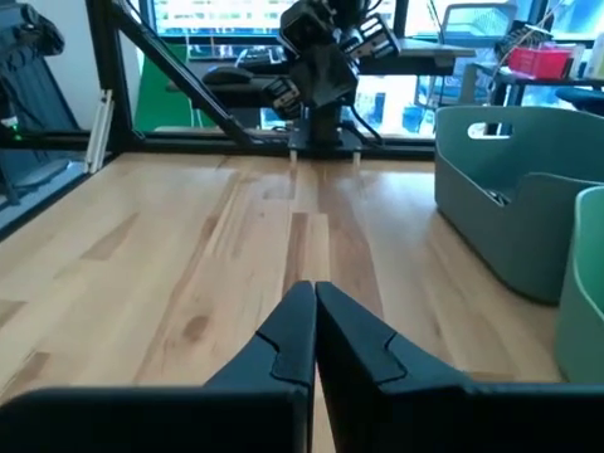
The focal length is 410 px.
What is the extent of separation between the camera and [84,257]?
16.16 inches

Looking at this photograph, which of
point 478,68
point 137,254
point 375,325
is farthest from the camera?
point 478,68

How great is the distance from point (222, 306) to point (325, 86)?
0.974 feet

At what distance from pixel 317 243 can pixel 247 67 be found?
845 millimetres

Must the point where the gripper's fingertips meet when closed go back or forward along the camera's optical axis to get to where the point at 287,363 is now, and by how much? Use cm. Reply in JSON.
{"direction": "back", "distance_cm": 4.6}

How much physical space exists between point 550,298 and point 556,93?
9.694 feet

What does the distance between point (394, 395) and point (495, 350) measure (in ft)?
0.999

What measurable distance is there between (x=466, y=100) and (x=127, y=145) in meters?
2.693

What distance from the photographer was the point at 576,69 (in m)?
2.120

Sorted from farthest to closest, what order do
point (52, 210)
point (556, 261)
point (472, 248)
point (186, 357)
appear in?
point (52, 210)
point (472, 248)
point (556, 261)
point (186, 357)

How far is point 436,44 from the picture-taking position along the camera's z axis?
113.5cm

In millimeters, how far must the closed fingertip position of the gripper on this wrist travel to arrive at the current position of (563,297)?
254

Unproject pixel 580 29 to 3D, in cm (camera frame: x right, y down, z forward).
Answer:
(223.8, -158.7, 338.0)

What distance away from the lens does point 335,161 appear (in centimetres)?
69.7

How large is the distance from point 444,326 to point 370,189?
28.9 cm

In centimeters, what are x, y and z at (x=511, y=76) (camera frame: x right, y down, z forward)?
(109.9, -79.2, 219.3)

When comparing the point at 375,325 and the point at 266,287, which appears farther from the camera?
the point at 266,287

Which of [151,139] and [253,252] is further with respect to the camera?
[151,139]

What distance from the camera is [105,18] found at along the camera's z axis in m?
0.622

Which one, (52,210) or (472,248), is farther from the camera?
(52,210)

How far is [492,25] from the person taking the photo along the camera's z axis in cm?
287.3

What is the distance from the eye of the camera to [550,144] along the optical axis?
53.3cm

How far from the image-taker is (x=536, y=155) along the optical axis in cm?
54.6

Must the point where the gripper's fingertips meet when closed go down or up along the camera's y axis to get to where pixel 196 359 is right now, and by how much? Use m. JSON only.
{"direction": "down", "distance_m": 0.080}

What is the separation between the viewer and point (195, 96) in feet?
2.281

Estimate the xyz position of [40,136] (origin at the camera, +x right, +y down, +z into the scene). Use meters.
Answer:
(-0.495, -0.171, 0.741)

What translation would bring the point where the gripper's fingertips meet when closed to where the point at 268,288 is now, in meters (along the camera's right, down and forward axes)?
(-0.036, 0.039, 0.268)
